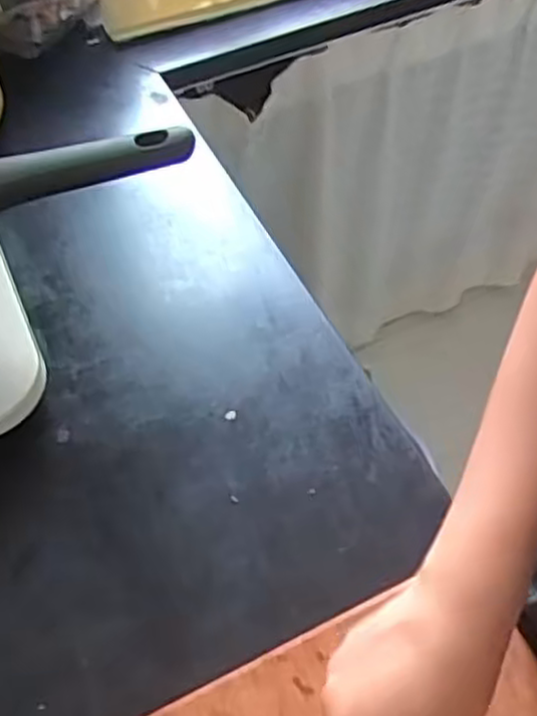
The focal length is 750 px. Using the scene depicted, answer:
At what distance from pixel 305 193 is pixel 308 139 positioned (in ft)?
0.38

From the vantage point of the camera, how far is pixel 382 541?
533mm

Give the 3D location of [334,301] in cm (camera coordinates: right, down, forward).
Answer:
(12.6, -10.8, 142.5)

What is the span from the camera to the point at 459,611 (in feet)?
1.15

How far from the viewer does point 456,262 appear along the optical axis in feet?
4.82

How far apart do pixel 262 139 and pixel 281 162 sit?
0.08 meters

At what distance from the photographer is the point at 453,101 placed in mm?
1127

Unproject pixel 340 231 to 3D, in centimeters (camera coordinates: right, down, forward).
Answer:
(12.5, -21.9, 129.1)

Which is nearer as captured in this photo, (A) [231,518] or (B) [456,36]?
(A) [231,518]

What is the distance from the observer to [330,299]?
1.42 m

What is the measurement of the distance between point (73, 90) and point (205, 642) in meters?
0.59

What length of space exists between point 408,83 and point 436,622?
0.89m

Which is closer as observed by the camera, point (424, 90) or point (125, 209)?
point (125, 209)

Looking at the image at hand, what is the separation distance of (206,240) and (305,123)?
0.42 m

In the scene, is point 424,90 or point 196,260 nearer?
point 196,260

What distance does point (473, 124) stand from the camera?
1.20 meters

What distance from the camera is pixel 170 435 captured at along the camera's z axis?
23.14 inches

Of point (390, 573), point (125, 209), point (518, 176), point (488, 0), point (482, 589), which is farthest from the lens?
point (518, 176)

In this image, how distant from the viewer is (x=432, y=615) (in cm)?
35.4

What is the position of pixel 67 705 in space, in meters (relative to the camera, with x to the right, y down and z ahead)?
(-0.125, 0.216, 0.477)

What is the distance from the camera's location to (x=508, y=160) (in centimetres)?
130.8

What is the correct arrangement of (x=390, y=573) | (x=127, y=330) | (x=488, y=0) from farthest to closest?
(x=488, y=0) > (x=127, y=330) > (x=390, y=573)

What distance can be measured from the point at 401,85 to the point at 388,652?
0.89m
